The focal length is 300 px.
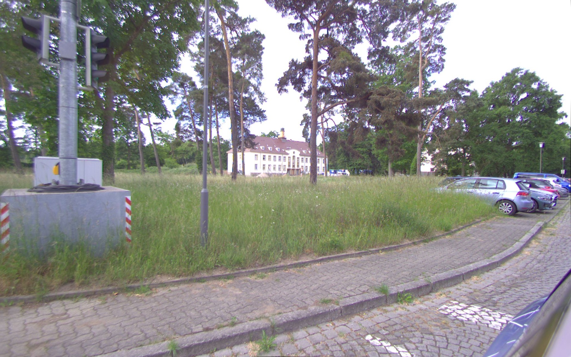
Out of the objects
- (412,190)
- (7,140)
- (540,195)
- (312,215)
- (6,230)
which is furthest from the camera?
(7,140)

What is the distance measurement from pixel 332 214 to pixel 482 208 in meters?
6.71

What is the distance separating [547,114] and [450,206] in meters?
79.8

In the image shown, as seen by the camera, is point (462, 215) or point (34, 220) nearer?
point (34, 220)

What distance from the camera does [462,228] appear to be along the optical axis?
766 cm

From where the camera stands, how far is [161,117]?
61.0 feet

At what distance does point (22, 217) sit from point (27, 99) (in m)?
12.8

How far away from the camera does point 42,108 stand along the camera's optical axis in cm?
1377

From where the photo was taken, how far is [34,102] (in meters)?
13.0

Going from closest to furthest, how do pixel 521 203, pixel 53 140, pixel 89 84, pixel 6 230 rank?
pixel 6 230, pixel 89 84, pixel 521 203, pixel 53 140

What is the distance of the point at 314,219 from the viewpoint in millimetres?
6452

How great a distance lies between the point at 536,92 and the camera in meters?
66.9

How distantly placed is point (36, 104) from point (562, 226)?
809 inches

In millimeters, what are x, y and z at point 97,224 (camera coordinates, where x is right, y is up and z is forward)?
(-2544, -649, 4067)

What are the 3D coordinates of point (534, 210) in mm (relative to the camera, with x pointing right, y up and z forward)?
(11005, -1494, 12828)

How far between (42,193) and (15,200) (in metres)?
0.30

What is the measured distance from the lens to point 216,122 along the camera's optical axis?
51.0 m

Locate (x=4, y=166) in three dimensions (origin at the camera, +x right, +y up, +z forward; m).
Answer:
(-7.03, 0.21, 7.50)

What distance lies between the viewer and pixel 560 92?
6381 centimetres

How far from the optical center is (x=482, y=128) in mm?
64191

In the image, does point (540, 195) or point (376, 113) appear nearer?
point (540, 195)

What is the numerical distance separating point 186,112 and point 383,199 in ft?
175
